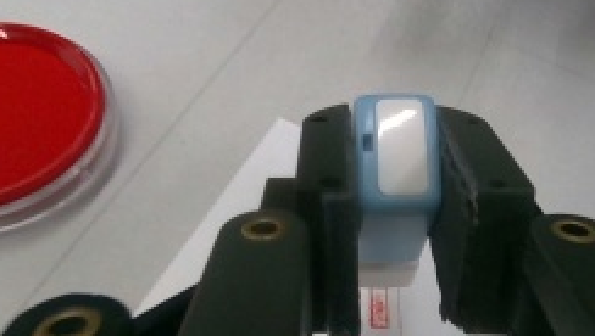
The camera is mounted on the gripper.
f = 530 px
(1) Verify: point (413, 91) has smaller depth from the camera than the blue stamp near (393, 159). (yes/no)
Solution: no
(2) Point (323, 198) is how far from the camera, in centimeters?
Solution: 8.3 centimeters
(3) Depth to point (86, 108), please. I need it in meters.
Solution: 0.186 meters
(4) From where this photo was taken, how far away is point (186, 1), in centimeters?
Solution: 23.9 centimeters
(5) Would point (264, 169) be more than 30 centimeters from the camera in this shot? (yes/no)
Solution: no
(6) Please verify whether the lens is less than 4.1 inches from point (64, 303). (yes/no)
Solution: yes
